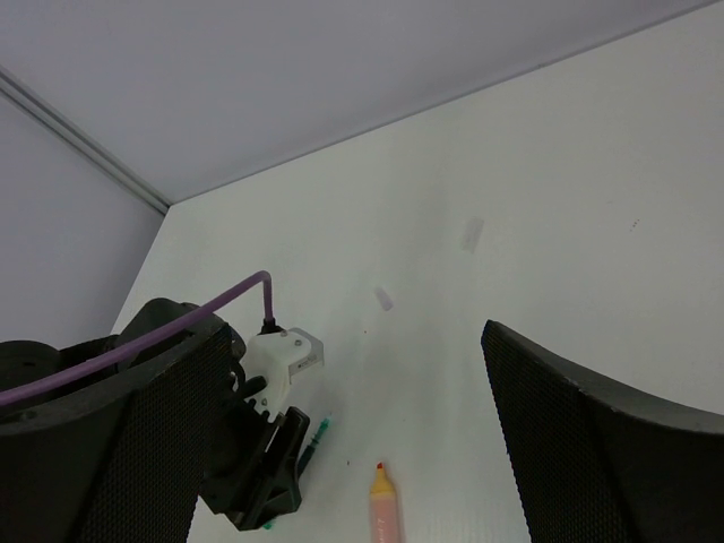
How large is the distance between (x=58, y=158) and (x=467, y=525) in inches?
34.79

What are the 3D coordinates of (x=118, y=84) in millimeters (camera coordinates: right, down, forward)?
(-400, -311, 723)

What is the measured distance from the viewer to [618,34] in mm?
551

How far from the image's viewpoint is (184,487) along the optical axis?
0.112m

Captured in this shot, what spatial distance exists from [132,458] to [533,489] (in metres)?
0.092

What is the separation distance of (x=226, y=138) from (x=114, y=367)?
2.004 ft

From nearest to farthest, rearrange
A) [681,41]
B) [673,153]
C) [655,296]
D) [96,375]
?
[96,375]
[655,296]
[673,153]
[681,41]

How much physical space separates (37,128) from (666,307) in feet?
3.172

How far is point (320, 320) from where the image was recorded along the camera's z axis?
20.91 inches

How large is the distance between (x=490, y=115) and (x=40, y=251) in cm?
76.3

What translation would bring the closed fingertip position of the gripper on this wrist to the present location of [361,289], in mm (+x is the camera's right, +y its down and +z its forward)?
(4, -1, 376)

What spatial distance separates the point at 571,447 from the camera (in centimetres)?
8.8

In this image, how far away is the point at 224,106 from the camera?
73.5 centimetres

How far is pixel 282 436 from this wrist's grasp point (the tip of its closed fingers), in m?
0.244

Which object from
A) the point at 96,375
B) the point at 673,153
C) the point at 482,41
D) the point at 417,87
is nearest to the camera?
the point at 96,375

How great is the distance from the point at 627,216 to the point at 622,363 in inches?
5.69

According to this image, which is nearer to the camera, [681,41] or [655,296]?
[655,296]

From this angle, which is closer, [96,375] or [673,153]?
[96,375]

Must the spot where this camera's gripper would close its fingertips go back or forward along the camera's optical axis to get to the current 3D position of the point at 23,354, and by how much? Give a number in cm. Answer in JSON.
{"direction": "forward", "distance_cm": 10.6}

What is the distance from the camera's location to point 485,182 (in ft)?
1.695

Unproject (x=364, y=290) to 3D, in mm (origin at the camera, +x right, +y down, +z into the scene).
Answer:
(6, 21, 522)

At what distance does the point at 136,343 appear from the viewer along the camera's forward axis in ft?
0.835

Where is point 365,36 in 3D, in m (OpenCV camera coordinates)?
(0.008, -0.325, 0.605)

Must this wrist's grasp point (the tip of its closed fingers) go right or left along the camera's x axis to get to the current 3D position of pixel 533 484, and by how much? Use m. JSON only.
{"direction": "right", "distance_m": 0.045}

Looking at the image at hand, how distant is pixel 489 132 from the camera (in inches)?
22.09

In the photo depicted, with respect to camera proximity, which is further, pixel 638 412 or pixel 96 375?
pixel 96 375

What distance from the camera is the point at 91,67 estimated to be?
2.309 feet
